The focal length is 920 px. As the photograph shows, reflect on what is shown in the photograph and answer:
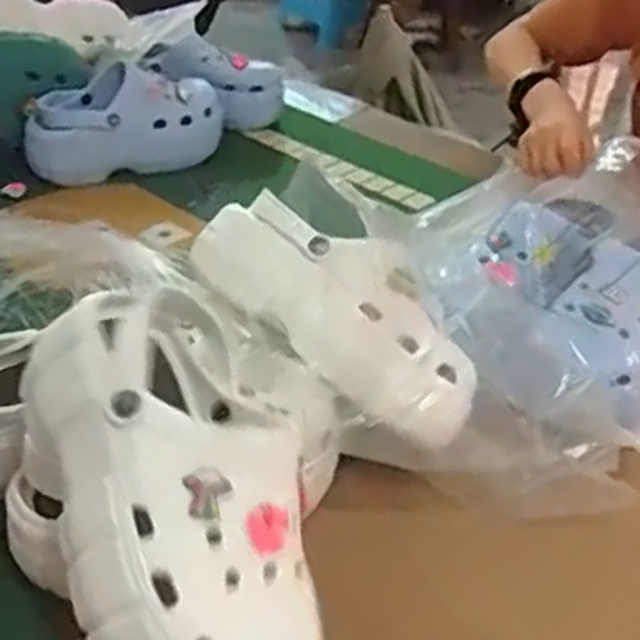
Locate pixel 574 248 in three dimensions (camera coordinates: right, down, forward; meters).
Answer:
(0.216, -0.060, 0.803)

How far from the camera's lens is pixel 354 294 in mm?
670

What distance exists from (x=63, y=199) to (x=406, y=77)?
2.827 ft

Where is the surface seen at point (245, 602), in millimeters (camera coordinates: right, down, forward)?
(-38, 144, 461)

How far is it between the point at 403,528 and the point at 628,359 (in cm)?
22.1

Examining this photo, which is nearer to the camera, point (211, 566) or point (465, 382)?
point (211, 566)

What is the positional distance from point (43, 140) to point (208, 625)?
2.347ft

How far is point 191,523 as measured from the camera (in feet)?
1.521

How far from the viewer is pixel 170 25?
1151 mm

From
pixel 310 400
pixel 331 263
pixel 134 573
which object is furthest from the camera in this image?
pixel 331 263

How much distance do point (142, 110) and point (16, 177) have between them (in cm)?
16.4

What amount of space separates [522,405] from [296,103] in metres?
0.641

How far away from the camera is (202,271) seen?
69.3 cm

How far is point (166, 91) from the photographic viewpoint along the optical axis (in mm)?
1084

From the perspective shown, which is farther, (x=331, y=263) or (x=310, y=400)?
(x=331, y=263)

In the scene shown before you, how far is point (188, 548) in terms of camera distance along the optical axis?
0.458 meters

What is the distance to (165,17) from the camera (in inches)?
45.20

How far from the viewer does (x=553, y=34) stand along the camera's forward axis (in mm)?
1161

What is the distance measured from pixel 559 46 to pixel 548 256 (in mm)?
465

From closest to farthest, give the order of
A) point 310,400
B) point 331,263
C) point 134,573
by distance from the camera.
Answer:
point 134,573
point 310,400
point 331,263

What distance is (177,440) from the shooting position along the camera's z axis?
18.90 inches

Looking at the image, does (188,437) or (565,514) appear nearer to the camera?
(188,437)

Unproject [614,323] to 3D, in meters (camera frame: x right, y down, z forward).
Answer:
(0.232, 0.004, 0.744)
